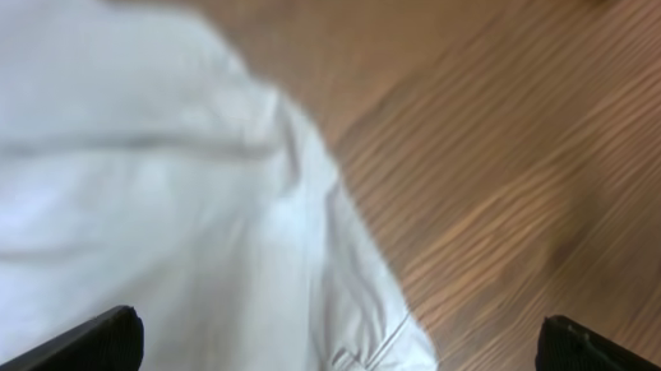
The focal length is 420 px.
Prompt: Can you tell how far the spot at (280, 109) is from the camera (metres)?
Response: 0.298m

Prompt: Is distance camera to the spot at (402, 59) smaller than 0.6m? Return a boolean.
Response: true

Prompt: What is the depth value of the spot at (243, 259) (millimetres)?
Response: 282mm

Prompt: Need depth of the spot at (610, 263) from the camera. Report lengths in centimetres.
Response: 35.6cm

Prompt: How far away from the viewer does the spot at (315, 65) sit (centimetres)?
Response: 30.7cm

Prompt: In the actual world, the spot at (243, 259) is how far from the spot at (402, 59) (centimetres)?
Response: 19.4cm

